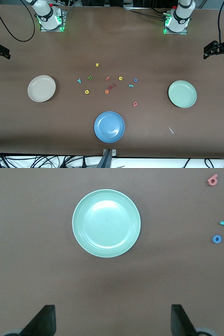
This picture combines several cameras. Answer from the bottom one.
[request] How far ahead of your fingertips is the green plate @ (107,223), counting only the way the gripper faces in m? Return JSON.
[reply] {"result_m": 0.430}
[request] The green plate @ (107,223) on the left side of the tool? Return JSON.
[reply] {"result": true}
